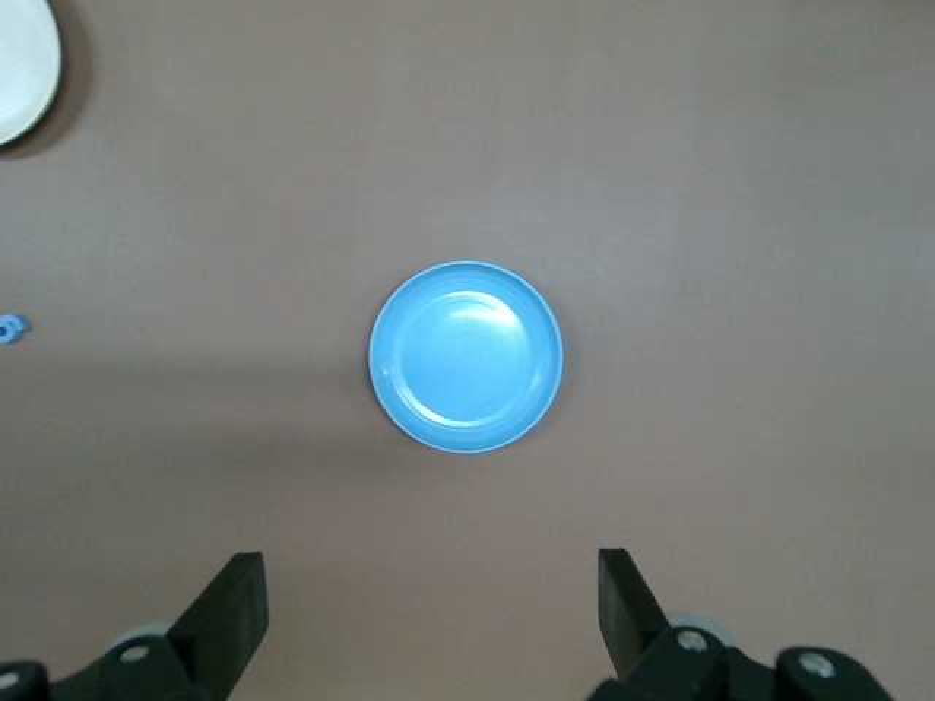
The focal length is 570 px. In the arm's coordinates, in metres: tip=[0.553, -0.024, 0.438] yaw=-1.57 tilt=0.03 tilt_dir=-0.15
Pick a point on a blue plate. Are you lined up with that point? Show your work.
Blue plate: pixel (465, 342)
Going straight down, the gripper lands at: (454, 375)
Error right in the picture ≈ 0.012 m
Error up in the picture ≈ 0.035 m
Picture right, in the arm's axes = (cos(yaw), sin(yaw)) = (cos(-1.57), sin(-1.57)) = (0.001, -1.000)
Picture up, in the arm's axes = (-sin(yaw), cos(yaw)) = (1.000, 0.001)
Move = error right × picture right + error up × picture up = 0.012 × (0.001, -1.000) + 0.035 × (1.000, 0.001) = (0.035, -0.012) m
New position = tip + move = (0.553, -0.024) + (0.035, -0.012) = (0.588, -0.036) m
Distance to move = √(0.035² + (-0.012)²) = 0.037 m
Lined up (within 0.02 m)? 0.037 ≥ 0.02, so no
